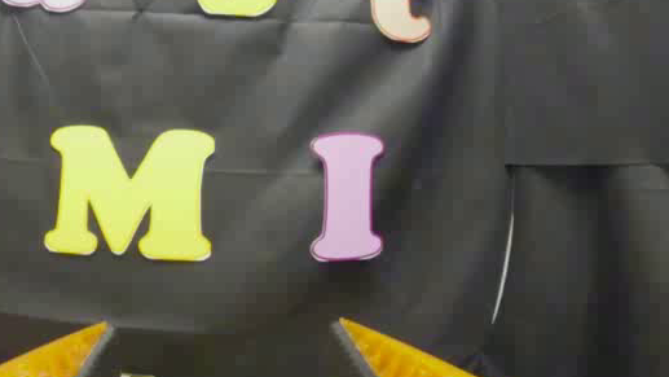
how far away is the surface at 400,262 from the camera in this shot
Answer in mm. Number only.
878
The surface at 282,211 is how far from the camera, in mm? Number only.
807
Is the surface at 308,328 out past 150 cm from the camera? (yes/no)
No
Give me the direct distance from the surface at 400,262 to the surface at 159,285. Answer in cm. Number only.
49.8
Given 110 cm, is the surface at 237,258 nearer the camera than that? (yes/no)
Yes
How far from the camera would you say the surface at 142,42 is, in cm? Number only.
73.3
